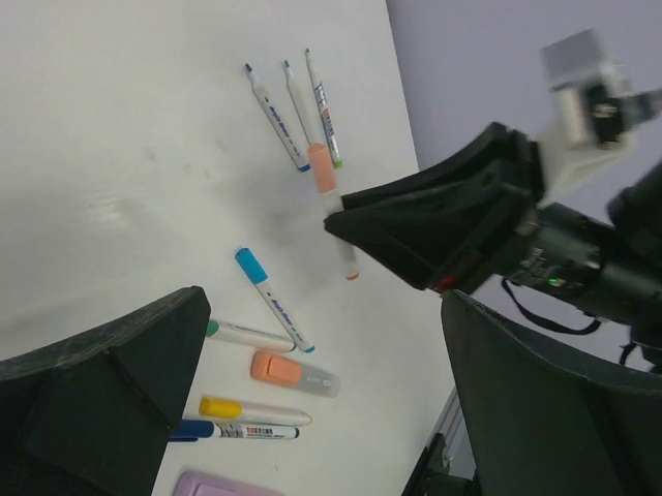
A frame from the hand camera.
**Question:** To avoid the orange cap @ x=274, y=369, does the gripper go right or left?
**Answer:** Right.

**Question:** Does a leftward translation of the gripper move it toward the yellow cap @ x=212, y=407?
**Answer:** Yes.

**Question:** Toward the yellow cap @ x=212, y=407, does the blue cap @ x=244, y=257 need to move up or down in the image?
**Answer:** Down.

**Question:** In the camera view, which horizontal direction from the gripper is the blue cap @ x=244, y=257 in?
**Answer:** Left.

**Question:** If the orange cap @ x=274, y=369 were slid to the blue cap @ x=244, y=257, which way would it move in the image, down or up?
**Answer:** Up.

